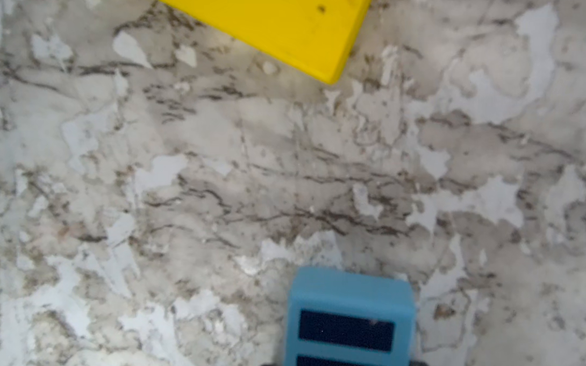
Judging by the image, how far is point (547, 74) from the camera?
7.4 cm

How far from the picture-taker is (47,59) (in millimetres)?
95

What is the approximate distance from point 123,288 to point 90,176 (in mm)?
30

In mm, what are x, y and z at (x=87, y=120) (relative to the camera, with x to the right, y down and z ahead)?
(-50, -15, 96)

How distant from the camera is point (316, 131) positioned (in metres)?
0.085

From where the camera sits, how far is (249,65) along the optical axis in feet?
0.279

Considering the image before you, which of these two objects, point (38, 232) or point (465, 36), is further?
point (38, 232)

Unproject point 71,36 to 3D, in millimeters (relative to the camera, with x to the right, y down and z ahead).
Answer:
(-52, -32, 92)

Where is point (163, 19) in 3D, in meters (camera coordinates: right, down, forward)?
(-0.029, -0.035, 0.087)

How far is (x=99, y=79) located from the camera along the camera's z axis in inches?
3.67

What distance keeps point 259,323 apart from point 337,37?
7.2 centimetres

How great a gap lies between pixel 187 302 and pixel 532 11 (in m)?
0.107

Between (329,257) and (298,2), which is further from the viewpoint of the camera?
(329,257)

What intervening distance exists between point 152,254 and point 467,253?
8.2 cm

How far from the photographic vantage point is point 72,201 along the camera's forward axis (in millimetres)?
102

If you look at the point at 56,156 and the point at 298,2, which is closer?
the point at 298,2

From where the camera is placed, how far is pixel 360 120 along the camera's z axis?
0.083 metres

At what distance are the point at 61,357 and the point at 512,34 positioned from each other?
145mm

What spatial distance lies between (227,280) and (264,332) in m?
0.017

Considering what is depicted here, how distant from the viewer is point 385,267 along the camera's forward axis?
9.0 cm

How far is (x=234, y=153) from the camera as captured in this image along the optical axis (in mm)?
91
